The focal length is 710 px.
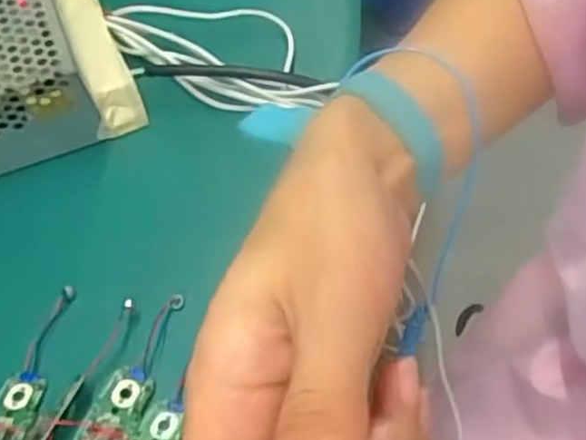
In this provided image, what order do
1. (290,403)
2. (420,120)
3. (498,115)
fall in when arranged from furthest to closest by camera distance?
1. (498,115)
2. (420,120)
3. (290,403)

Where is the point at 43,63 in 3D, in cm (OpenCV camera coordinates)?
(-11.0, -7.1, 33.4)

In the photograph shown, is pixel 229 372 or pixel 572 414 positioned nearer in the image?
pixel 229 372

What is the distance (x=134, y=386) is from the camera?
305mm

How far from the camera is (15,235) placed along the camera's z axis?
13.81 inches

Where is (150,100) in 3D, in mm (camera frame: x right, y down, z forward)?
(-71, -62, 375)

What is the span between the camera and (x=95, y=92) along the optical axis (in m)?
0.36

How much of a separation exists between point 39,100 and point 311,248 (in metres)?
0.20

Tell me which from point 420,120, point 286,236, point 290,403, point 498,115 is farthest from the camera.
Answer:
point 498,115

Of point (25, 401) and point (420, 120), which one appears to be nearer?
point (420, 120)

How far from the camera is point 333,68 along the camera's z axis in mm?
492

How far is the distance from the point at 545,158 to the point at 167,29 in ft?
0.85

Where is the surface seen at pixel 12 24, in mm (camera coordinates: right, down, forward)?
(-128, -91, 346)

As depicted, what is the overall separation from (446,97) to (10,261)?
215 mm

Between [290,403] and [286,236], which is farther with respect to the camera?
[286,236]

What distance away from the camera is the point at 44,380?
12.38 inches

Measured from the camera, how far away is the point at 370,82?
248 millimetres

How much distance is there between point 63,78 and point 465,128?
0.18m

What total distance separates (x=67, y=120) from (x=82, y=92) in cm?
1.9

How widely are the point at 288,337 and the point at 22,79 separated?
0.688 feet

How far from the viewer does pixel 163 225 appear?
13.86 inches

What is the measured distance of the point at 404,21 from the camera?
1456 mm

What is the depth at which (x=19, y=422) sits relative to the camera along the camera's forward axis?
0.997ft
